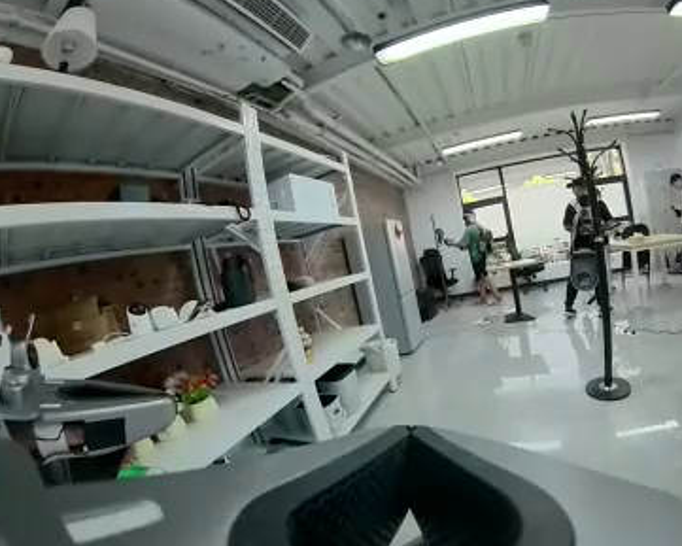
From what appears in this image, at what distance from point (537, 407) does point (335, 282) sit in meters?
1.435

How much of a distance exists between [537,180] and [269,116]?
4242 mm

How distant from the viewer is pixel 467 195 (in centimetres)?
475.3

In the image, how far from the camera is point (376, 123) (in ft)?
11.436

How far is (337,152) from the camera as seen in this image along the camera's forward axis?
3004 millimetres

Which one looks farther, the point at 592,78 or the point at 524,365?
the point at 592,78

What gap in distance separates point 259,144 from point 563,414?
2119 millimetres

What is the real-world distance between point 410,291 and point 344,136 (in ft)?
6.171

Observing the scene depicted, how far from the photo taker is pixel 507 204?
4.298m

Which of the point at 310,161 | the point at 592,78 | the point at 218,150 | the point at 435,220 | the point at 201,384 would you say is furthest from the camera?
the point at 435,220

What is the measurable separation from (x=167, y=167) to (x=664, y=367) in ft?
10.568

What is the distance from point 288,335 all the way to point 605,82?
4321 mm

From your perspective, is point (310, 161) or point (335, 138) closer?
point (310, 161)

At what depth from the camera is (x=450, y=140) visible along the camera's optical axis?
4071 millimetres

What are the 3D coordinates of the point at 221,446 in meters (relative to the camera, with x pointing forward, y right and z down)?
(0.872, -0.432, 0.572)

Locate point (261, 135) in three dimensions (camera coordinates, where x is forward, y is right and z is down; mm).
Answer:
(1382, -409, -677)

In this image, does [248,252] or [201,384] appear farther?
[248,252]

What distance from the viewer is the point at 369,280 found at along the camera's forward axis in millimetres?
2102

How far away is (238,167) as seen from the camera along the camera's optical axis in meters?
1.749

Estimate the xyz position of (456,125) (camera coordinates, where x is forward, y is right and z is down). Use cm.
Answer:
(333.0, 141.7, -198.3)

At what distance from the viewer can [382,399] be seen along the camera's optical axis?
6.624 ft

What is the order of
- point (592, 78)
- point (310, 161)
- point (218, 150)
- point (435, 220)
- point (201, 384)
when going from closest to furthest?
1. point (201, 384)
2. point (218, 150)
3. point (310, 161)
4. point (592, 78)
5. point (435, 220)

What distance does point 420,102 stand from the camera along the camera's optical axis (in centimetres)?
301.6
